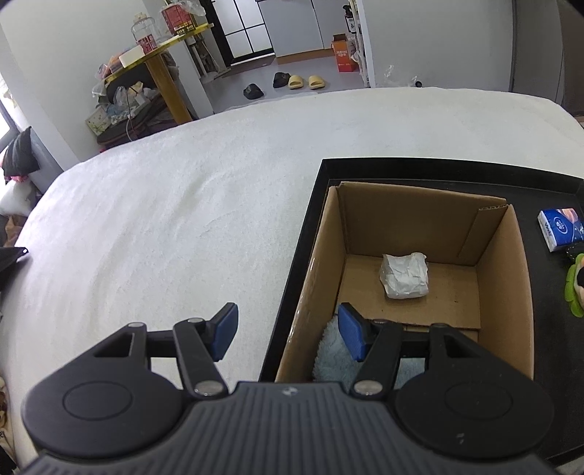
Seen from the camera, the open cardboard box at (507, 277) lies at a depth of 14.9 cm.
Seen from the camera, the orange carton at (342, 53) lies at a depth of 157.8 cm.
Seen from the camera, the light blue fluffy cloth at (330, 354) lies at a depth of 15.2 cm.
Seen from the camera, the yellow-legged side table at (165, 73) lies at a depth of 85.3 cm.
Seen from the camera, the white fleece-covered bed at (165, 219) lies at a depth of 41.7 cm.
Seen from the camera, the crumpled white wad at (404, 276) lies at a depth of 20.6 cm.
